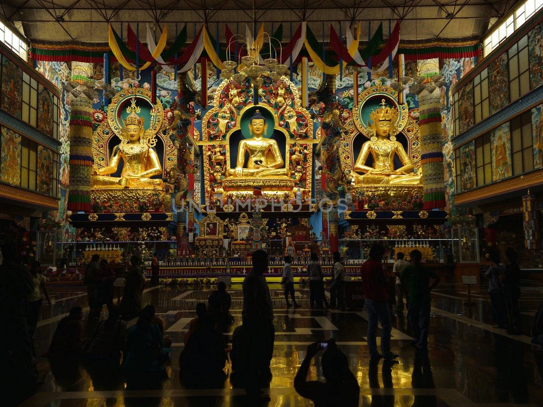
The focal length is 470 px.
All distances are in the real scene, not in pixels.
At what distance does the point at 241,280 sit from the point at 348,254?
732 centimetres

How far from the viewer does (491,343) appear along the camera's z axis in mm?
6841

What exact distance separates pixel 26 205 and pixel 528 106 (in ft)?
67.5

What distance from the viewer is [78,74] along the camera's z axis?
22776 mm

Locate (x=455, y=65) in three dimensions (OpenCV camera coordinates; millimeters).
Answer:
(9483, -7094, 24287)

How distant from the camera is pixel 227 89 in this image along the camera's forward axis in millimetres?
26332

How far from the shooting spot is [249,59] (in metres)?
16.2

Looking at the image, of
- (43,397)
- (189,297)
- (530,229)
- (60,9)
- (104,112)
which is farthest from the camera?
(104,112)

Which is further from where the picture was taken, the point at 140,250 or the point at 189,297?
the point at 140,250

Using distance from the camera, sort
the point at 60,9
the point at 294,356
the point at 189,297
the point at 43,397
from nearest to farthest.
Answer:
the point at 43,397 < the point at 294,356 < the point at 189,297 < the point at 60,9

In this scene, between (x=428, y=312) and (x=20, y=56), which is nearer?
(x=428, y=312)

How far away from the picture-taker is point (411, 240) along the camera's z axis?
21702 millimetres

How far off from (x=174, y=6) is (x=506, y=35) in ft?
47.8

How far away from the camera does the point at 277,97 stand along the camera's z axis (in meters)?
26.4

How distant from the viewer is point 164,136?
25892mm

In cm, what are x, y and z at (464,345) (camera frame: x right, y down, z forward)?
(273, 202, 668)

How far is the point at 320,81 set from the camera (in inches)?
1096

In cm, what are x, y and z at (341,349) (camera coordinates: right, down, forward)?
(95, 199, 638)

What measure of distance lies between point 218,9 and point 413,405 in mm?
19077

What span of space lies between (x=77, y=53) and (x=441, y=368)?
20.7 meters

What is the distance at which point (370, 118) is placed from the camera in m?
26.2

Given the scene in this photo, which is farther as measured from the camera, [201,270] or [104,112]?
[104,112]

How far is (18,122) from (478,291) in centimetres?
1842
